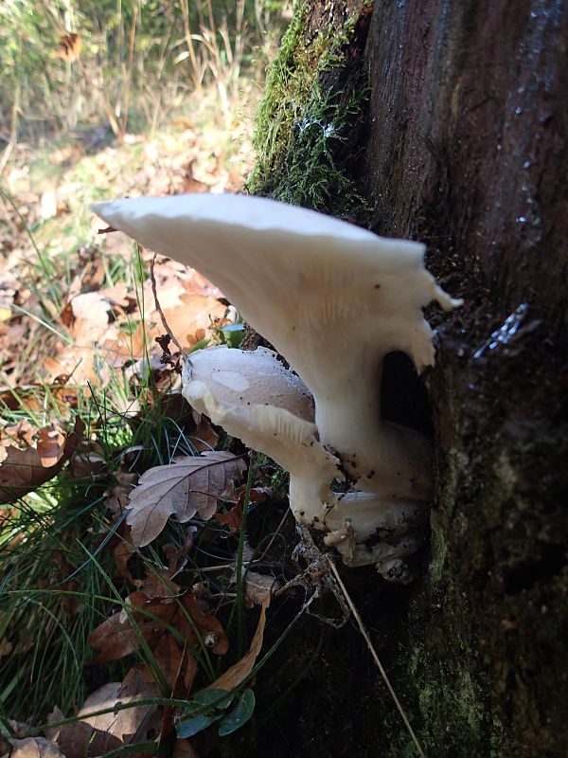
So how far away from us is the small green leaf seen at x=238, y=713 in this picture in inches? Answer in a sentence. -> From the look of it, the small green leaf seen at x=238, y=713 is 11.8 inches from the camera.
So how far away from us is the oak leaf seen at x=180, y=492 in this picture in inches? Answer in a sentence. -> From the look of it, the oak leaf seen at x=180, y=492 is 15.6 inches from the camera.
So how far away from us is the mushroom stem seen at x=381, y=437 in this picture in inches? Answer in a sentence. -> From the look of it, the mushroom stem seen at x=381, y=437 is 11.0 inches from the camera.
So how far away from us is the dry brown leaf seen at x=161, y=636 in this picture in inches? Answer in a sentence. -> From the look of it, the dry brown leaf seen at x=161, y=636 is 14.1 inches from the camera.
